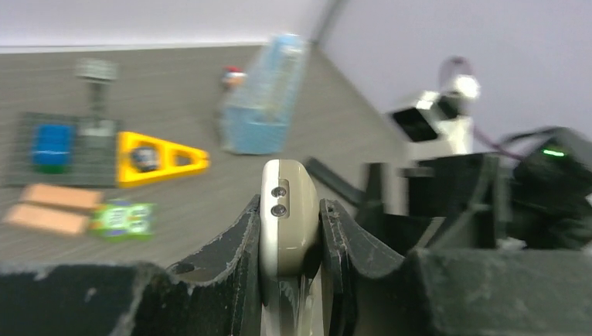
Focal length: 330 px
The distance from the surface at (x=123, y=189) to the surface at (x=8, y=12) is 341 mm.
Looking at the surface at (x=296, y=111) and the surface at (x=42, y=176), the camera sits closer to the surface at (x=42, y=176).
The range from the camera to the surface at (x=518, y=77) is 682 mm.
